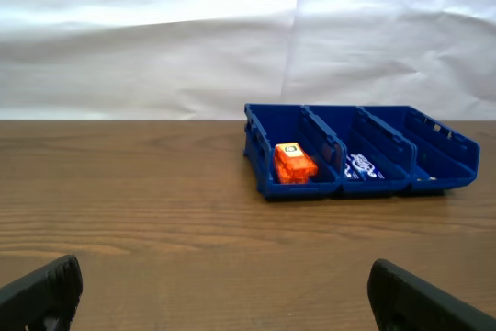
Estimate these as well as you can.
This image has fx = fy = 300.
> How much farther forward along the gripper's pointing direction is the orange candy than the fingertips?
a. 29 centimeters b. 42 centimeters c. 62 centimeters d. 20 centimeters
a.
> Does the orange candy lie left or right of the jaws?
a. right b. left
a.
